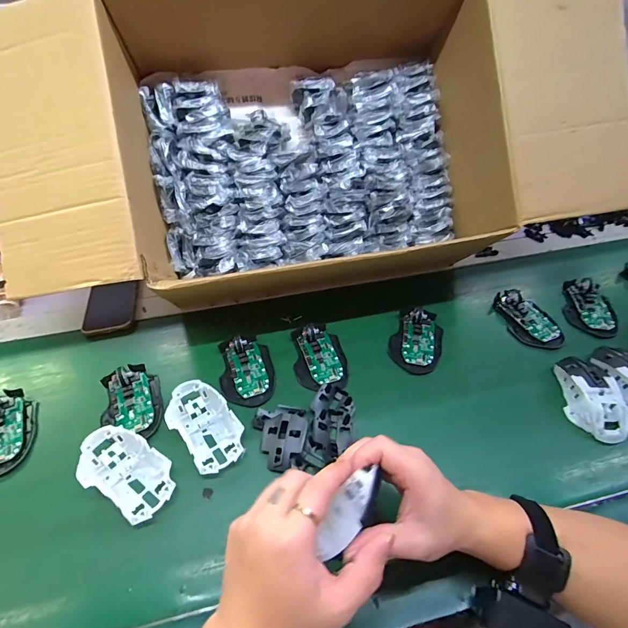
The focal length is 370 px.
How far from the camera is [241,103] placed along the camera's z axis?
25.40 inches

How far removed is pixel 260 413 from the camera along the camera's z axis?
47.5 centimetres

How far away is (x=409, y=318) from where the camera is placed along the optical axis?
0.57 meters

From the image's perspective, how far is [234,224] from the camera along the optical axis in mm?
599

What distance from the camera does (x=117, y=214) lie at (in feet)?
1.44

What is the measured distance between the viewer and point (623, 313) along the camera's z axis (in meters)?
0.58

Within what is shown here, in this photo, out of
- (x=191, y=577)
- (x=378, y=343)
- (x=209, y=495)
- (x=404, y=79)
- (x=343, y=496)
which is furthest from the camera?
(x=404, y=79)

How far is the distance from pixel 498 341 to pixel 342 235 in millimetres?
295

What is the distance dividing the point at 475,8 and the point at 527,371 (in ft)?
1.70

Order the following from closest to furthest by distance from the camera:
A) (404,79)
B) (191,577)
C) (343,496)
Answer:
(343,496), (191,577), (404,79)

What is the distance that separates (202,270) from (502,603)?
1.775 feet

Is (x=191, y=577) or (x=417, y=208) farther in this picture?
(x=417, y=208)

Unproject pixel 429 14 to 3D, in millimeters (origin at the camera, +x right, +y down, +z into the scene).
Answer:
(186, -484, 603)

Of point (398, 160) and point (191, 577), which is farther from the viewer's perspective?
point (398, 160)

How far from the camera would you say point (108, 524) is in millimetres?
388

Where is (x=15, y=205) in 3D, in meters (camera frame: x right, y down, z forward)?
(-0.360, -0.131, 0.451)

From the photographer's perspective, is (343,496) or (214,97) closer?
(343,496)

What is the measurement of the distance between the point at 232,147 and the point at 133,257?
0.27m

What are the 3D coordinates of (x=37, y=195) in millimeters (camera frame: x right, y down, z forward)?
(-332, -143, 449)

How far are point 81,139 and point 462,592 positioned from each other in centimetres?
63.6

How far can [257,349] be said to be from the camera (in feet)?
1.79

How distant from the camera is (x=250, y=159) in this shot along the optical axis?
59.5 cm

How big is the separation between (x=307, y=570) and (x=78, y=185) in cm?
46.8
